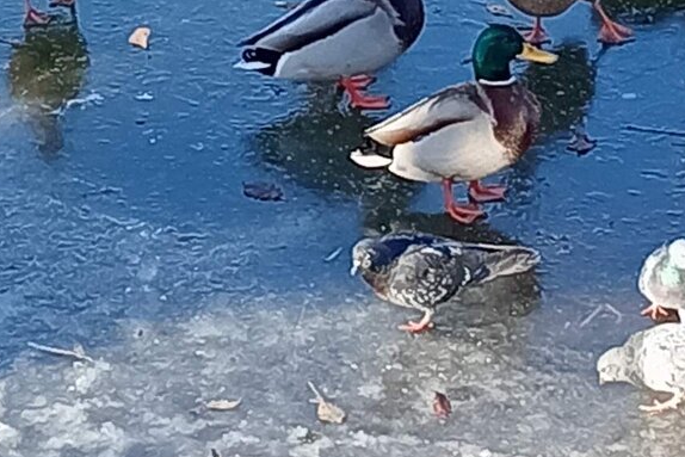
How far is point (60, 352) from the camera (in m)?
4.62
